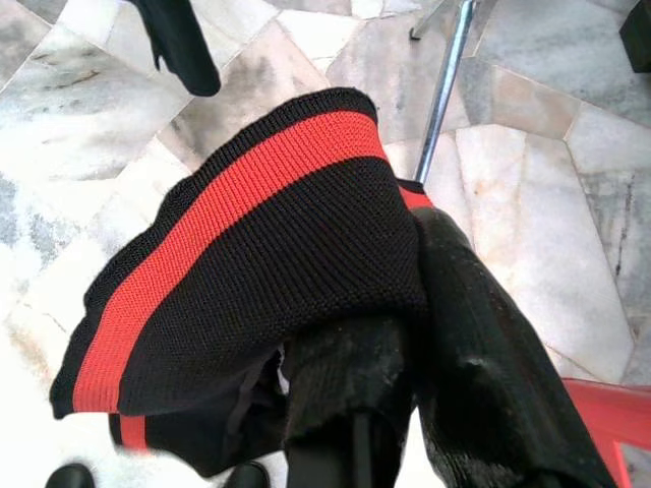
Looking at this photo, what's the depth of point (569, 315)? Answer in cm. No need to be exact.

77 cm.

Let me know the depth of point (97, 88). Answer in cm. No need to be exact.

84 cm.

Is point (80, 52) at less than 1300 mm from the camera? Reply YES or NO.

YES.

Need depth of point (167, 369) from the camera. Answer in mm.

84 mm.

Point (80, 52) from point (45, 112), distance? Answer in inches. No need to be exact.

6 in.

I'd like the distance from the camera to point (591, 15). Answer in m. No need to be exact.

0.99 m.

